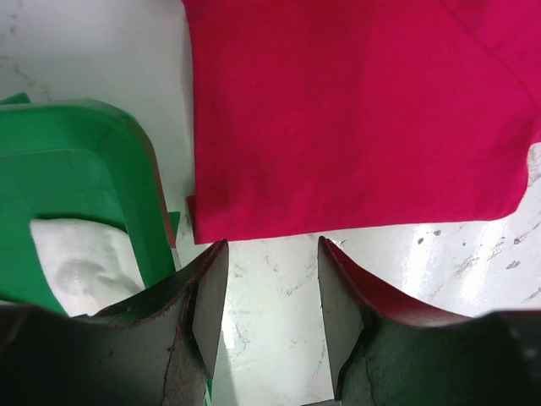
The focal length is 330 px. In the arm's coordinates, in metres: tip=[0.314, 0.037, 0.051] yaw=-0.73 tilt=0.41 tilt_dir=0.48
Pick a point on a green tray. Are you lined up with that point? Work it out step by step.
Green tray: pixel (84, 161)
Where the gripper would land: (262, 210)
Offset right in the image: about -0.080 m
Offset up in the image: about 0.034 m
Image right, in the arm's axes = (cos(yaw), sin(yaw)) = (cos(-0.73), sin(-0.73)) = (0.745, -0.667)
Image up, in the arm's axes = (-sin(yaw), cos(yaw)) = (0.667, 0.745)
Move = offset right * image right + offset up * image up = -0.080 * (0.745, -0.667) + 0.034 * (0.667, 0.745) = (-0.037, 0.079) m
New position = tip + move = (0.314, 0.037) + (-0.037, 0.079) = (0.277, 0.116) m
Distance to move = sqrt((-0.037)^2 + 0.079^2) = 0.087 m
Lined up (within 0.02 m)? 0.087 >= 0.02, so no
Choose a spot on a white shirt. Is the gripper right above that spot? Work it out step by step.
White shirt: pixel (75, 255)
Where the gripper would land: (262, 210)
Offset right in the image: about -0.096 m
Offset up in the image: about -0.012 m
Image right, in the arm's axes = (cos(yaw), sin(yaw)) = (cos(-0.73), sin(-0.73)) = (0.745, -0.667)
Image up, in the arm's axes = (-sin(yaw), cos(yaw)) = (0.667, 0.745)
Move = offset right * image right + offset up * image up = -0.096 * (0.745, -0.667) + (-0.012) * (0.667, 0.745) = (-0.080, 0.055) m
New position = tip + move = (0.314, 0.037) + (-0.080, 0.055) = (0.234, 0.092) m
Distance to move = sqrt((-0.080)^2 + 0.055^2) = 0.097 m
Lined up (within 0.02 m)? 0.097 >= 0.02, so no
